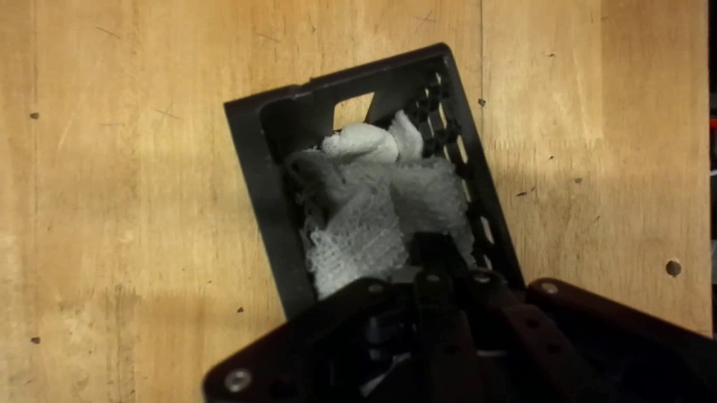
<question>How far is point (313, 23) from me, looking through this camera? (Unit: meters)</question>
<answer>0.277 m</answer>
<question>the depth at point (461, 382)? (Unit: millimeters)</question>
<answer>76 mm</answer>
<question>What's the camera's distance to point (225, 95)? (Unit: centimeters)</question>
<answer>27.9 cm</answer>
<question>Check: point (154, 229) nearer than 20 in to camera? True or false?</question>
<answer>true</answer>
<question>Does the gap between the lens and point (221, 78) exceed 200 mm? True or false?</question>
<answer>true</answer>
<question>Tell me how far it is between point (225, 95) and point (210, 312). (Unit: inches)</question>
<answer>5.8 in</answer>
